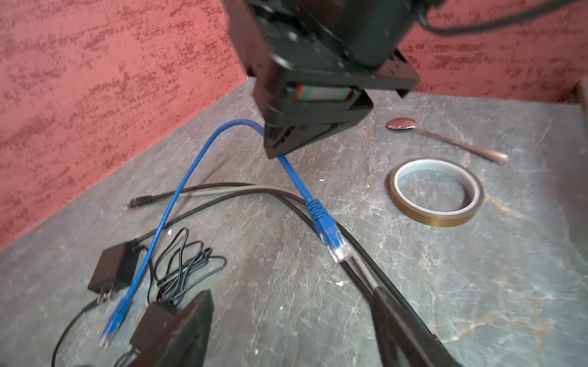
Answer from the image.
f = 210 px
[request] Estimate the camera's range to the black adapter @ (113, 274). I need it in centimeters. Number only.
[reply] 24.2
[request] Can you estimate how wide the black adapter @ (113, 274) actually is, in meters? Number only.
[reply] 0.046
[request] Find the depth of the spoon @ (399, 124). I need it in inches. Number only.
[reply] 13.5
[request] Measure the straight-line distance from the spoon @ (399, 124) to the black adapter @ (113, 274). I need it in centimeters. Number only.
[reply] 44.4
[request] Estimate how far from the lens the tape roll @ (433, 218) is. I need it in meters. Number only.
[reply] 0.217
